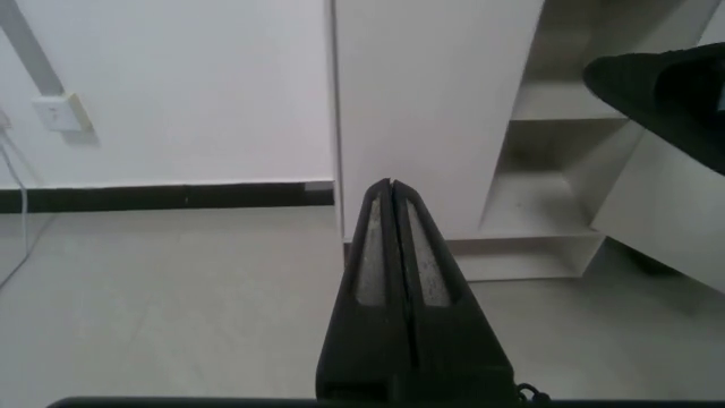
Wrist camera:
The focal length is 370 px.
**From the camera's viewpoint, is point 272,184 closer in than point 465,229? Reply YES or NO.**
NO.

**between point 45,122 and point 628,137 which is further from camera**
Point 45,122 is more distant.

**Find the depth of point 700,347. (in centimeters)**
The camera is 72.1 cm from point 700,347.

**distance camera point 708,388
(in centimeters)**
66.6 cm from the camera.

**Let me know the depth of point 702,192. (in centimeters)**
Approximately 56.3 cm.

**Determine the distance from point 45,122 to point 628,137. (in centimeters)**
They're about 115.5 cm apart.

